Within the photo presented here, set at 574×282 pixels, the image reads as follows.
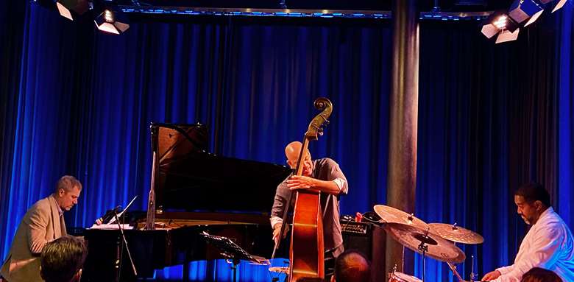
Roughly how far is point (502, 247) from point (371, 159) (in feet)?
6.75

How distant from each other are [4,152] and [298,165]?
422 cm

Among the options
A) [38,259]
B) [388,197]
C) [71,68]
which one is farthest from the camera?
[71,68]

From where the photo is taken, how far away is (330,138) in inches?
324

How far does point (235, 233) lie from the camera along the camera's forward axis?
6051 millimetres

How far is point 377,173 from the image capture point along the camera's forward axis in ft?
26.6

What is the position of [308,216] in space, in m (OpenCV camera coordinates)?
(0.13, 0.46, 3.57)

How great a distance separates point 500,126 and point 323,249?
5.12 m

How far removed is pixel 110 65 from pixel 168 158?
2.82 meters

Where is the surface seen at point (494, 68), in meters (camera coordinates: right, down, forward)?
(2.87, -1.00, 8.06)

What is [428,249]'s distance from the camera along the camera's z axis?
159 inches

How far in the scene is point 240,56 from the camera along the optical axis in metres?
8.41

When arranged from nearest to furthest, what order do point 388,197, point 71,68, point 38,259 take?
point 38,259
point 388,197
point 71,68

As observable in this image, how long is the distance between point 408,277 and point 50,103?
5.93m

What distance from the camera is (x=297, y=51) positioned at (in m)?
8.38

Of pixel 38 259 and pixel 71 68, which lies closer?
pixel 38 259

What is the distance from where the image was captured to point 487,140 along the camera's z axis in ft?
26.2

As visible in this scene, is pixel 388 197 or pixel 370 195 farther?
pixel 370 195

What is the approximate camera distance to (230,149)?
26.9 ft

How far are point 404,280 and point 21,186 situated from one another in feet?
17.9

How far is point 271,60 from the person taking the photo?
8367mm

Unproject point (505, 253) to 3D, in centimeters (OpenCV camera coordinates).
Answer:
(277, 143, 739)

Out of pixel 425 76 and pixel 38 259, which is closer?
pixel 38 259
